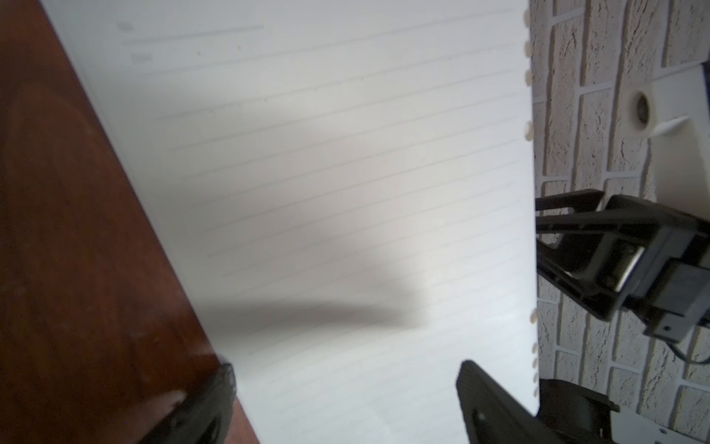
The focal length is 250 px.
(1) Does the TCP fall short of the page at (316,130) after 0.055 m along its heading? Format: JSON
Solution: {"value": false}
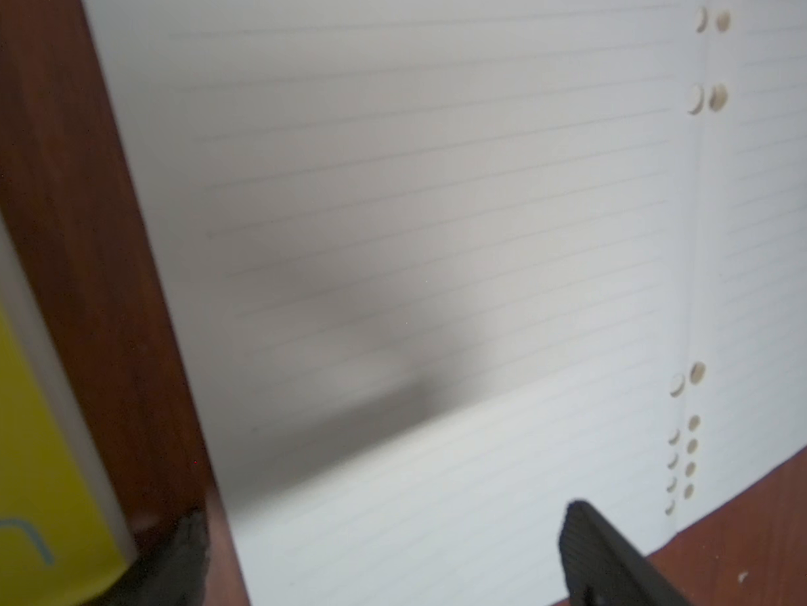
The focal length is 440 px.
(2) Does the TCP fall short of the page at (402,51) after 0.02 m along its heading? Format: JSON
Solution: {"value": true}
